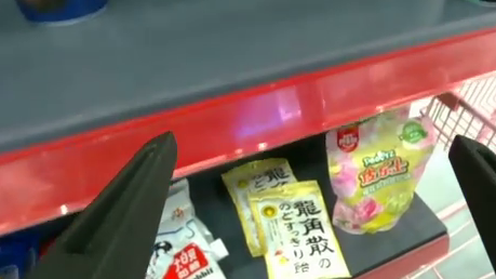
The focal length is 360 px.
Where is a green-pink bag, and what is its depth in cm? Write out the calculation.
Location: (383, 177)
Edge pixels: (329, 175), (425, 165)
Size in pixels = sqrt((425 - 329)^2 + (175 - 165)^2) = 97 px
True size ≈ 15.7 cm
Depth = focal length * true size / size in pixels = 360 * 15.7 / 97 = 58.3 cm
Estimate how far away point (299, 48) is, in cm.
24.4
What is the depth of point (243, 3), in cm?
30.1
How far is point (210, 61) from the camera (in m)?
0.236
